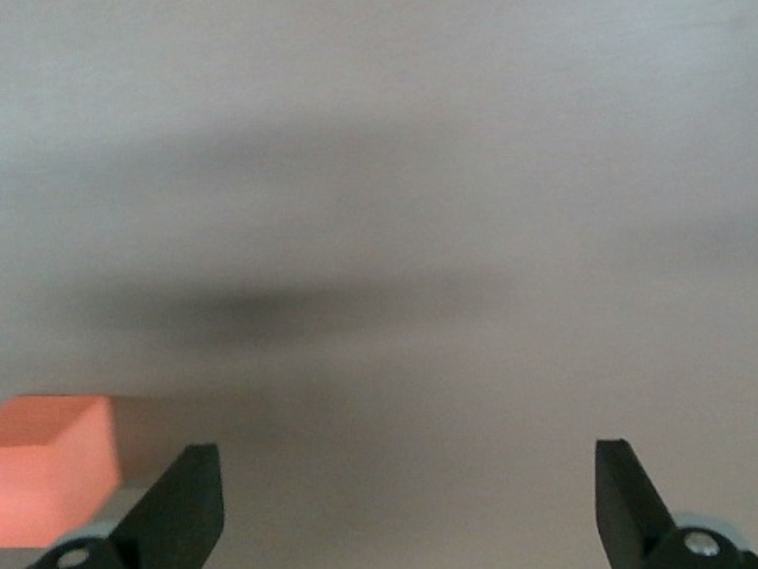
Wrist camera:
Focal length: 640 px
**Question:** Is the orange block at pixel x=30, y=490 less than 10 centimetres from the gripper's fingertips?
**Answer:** no

